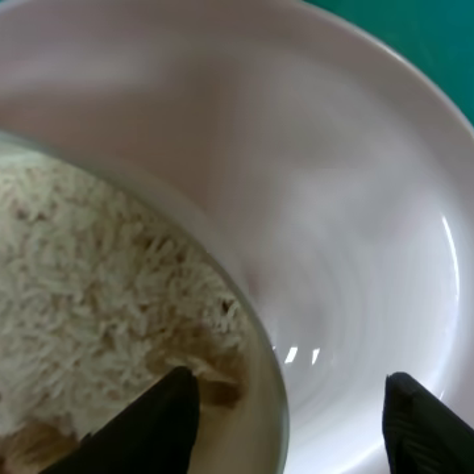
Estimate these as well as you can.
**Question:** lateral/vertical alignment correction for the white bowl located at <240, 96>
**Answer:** Left 12 mm, then up 57 mm

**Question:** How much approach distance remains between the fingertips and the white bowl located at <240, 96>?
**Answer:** 41 mm

